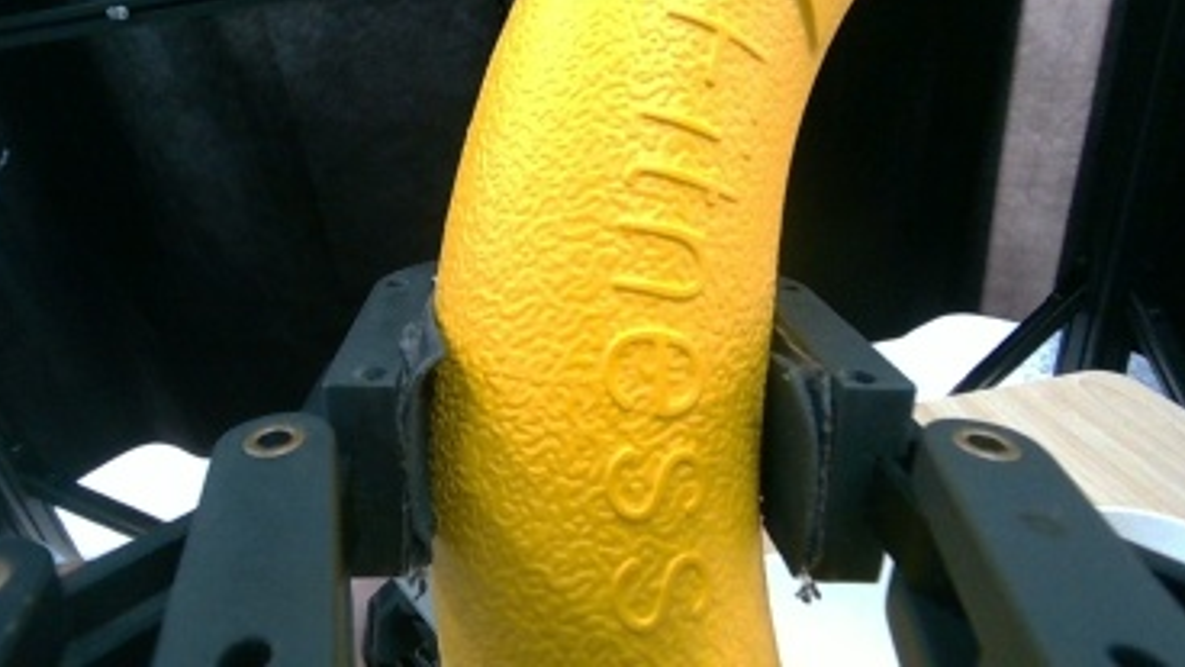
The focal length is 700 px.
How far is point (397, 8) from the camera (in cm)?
108.1
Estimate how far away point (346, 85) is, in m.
1.117
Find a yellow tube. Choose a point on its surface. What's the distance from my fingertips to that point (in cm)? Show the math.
Where the fingertips would meet: pixel (582, 320), depth ≈ 11.2 cm
Yellow tube: pixel (606, 272), depth ≈ 7.4 cm
Ahead = object depth − fingertip depth = 7.4 − 11.2 = -3.8 cm
Right of the fingertips ≈ 0.0 cm
Down from the fingertips ≈ -0.7 cm
Distance = √(ahead² + right² + down²) = √((-3.8)² + 0.0² + (-0.7)²) = 3.9 cm
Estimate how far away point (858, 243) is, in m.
1.418
